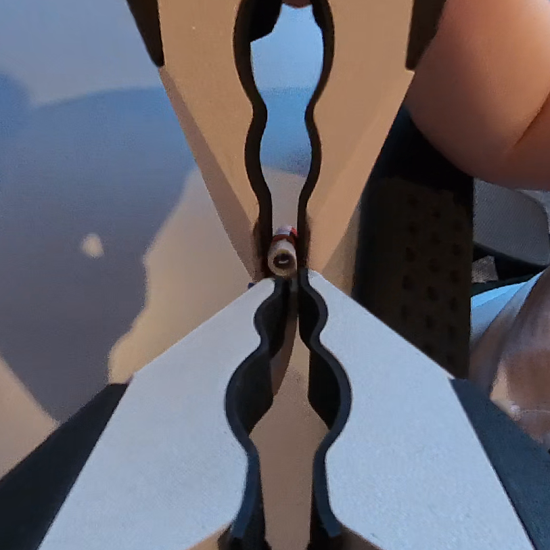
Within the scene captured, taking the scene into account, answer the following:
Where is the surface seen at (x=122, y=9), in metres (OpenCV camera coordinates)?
(-0.090, -0.155, 0.348)

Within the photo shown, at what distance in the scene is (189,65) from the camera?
142mm

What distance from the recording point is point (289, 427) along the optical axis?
1.046 feet

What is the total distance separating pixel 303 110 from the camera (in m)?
0.40

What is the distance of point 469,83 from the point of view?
13.66 inches

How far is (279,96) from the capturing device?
389 millimetres

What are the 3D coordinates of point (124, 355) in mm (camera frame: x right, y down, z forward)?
(-78, 44, 286)

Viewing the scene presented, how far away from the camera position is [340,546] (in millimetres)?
66

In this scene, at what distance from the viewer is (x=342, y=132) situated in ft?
0.47

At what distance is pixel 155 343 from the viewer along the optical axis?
296 mm

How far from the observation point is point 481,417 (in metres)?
0.09

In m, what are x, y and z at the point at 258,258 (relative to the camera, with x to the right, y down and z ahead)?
(-0.004, -0.004, 0.154)
